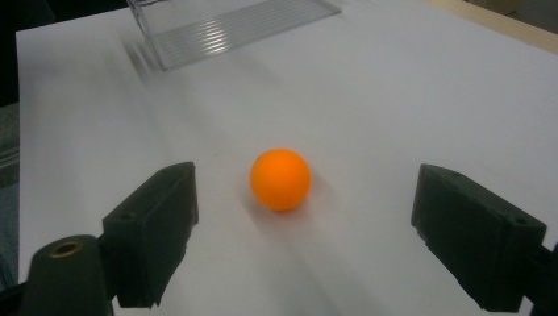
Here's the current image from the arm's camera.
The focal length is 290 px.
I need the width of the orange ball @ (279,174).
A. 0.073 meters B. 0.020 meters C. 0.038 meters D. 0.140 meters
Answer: C. 0.038 meters
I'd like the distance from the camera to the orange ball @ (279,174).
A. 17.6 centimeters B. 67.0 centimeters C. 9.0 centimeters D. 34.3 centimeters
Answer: A. 17.6 centimeters
